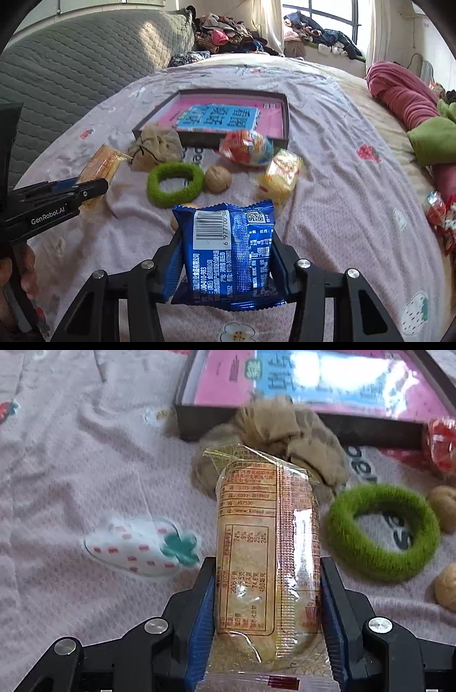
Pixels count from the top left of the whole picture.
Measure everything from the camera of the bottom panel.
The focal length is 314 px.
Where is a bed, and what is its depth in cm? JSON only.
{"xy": [22, 493], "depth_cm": 19.4}
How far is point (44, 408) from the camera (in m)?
0.263
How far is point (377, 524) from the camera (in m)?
0.216
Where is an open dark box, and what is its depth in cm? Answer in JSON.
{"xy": [194, 426], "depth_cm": 25.8}
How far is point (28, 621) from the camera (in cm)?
13.5
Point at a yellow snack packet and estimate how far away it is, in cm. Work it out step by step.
Location: (266, 558)
Edge pixels: (216, 560), (319, 555)
Apparent size = sqrt((319 - 216)**2 + (560 - 555)**2) = 103 px
Physical size ~ 3.7 cm
Distance from the camera = focal length * physical size / apparent size = 314 * 3.7 / 103 = 11.3 cm
